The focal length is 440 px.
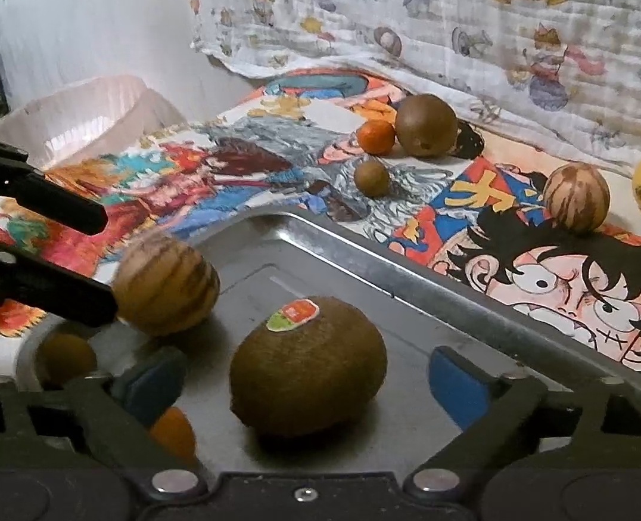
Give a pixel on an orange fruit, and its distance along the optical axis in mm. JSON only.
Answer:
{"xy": [173, 430], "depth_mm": 152}

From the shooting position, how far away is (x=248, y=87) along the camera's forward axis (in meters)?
0.699

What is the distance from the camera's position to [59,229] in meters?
0.300

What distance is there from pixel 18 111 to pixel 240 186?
1.020 m

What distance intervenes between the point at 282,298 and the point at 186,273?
6.2 centimetres

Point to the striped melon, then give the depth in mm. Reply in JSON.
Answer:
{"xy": [166, 282], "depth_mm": 201}

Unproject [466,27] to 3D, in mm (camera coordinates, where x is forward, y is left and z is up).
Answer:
(375, -143, 225)

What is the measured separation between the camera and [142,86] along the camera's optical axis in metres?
0.855

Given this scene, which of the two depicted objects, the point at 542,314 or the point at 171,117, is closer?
the point at 542,314

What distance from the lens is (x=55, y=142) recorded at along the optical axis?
1058mm

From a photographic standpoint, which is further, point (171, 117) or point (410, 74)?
point (171, 117)

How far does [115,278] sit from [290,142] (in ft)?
0.783

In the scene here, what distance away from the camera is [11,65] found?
218.0 centimetres

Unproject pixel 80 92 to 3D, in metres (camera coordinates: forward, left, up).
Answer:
(1.006, 0.639, 0.444)

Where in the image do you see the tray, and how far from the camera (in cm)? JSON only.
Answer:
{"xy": [421, 288], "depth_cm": 23.9}

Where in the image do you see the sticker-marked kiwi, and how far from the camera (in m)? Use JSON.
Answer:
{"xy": [308, 366], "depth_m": 0.161}

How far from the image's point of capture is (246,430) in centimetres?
18.5

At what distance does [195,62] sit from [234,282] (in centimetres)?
67.4

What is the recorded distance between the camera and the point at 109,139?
2.346 feet

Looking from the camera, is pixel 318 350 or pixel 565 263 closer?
pixel 318 350

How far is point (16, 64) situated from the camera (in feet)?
6.749
